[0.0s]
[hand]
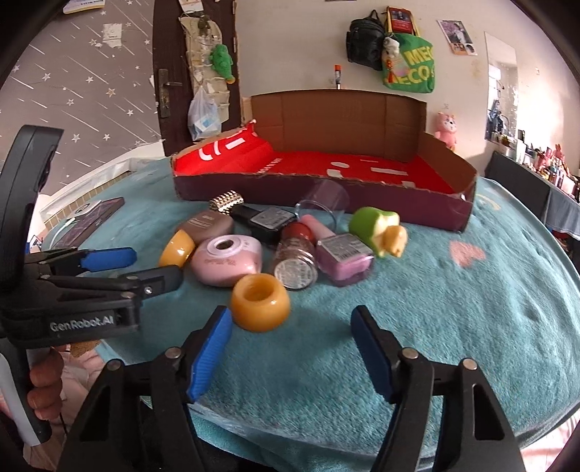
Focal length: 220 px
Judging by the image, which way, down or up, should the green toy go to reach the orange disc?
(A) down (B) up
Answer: A
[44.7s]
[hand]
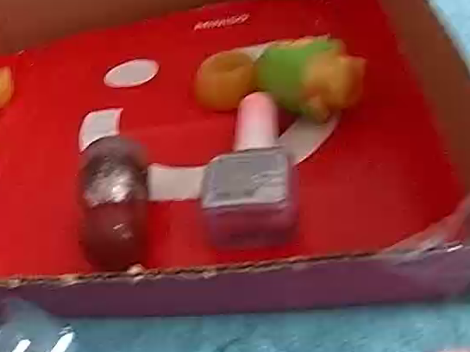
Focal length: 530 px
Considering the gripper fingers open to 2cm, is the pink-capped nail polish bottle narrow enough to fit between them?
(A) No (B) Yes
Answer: A
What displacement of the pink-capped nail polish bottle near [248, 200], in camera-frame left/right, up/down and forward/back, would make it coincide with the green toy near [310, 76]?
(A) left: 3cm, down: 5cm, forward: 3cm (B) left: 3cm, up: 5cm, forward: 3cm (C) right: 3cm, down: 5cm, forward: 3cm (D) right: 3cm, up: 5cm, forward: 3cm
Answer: D
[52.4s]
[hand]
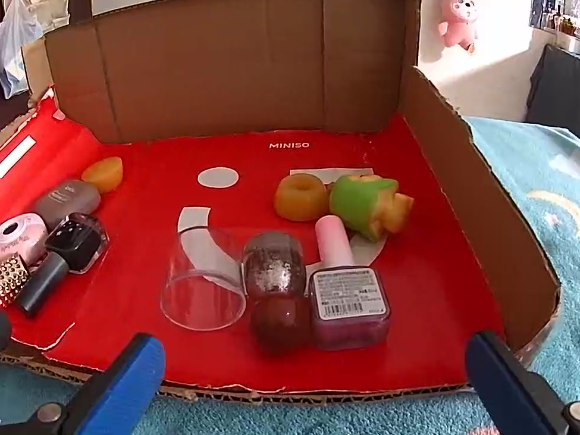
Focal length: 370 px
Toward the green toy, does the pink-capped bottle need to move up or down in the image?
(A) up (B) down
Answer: A
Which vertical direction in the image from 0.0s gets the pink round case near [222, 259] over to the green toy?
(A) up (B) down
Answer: A
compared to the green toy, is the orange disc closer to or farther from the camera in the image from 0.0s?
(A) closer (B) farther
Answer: A
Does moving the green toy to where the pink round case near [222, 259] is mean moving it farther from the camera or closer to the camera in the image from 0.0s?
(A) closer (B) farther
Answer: A
